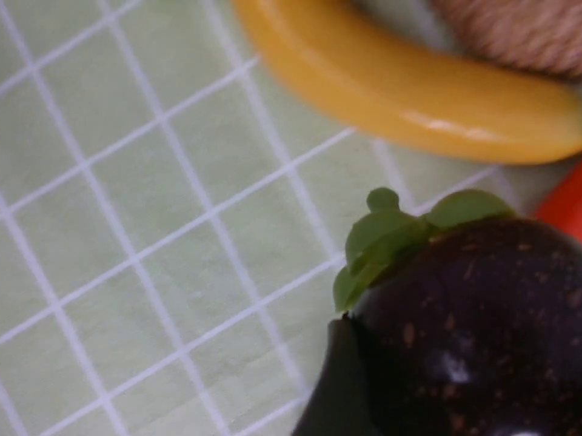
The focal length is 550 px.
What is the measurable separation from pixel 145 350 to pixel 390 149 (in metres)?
0.146

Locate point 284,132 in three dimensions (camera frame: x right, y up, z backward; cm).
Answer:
(-0.3, 3.9, -25.0)

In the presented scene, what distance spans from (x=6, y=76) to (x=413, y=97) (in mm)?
181

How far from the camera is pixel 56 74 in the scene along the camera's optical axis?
0.820 ft

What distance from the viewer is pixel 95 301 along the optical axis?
255 mm

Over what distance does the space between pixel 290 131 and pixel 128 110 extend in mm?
74

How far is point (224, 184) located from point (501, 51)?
0.131m

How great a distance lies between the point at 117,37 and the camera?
249mm

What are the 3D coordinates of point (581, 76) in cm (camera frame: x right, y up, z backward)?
(12.3, 6.0, -23.8)

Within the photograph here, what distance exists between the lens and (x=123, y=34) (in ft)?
0.815

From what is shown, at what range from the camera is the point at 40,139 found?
252mm

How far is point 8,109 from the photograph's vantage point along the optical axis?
0.251m

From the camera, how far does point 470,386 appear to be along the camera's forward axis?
0.295 ft

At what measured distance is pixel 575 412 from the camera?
90 millimetres

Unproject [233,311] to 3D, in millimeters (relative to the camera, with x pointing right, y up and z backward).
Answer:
(-27, -44, -254)

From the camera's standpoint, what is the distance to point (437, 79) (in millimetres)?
214

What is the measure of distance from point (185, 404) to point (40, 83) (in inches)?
6.36

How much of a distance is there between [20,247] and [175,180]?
0.079 metres
